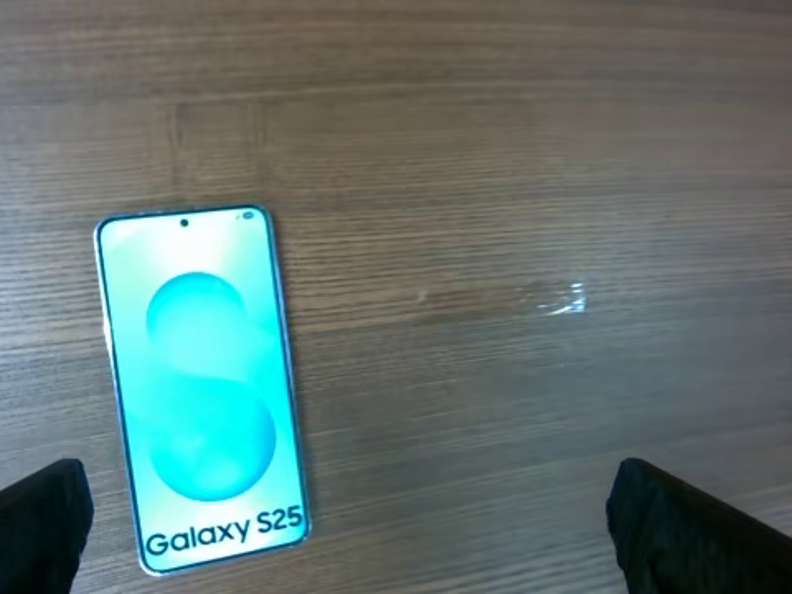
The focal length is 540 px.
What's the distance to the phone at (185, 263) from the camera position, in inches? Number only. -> 8.6
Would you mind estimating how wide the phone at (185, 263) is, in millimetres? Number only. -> 71
